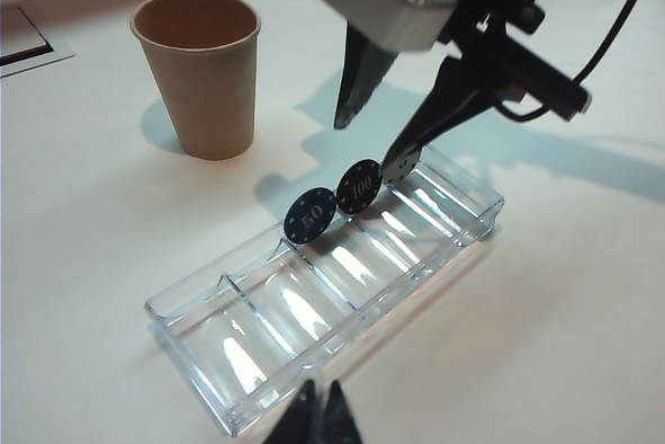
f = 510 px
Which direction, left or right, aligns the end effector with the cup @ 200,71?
Left

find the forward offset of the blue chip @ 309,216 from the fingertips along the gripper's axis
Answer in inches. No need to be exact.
About 8 in

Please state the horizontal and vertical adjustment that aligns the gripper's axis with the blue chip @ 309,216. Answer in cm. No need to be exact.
Left: 3 cm; down: 8 cm

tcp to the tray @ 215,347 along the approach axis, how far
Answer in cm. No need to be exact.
About 13 cm

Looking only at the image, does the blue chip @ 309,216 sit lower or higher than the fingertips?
Higher

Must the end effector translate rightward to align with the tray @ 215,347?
No

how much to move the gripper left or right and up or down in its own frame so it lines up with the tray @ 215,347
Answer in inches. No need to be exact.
Left: 3 in; down: 5 in

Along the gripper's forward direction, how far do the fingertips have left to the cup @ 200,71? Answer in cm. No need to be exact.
About 23 cm

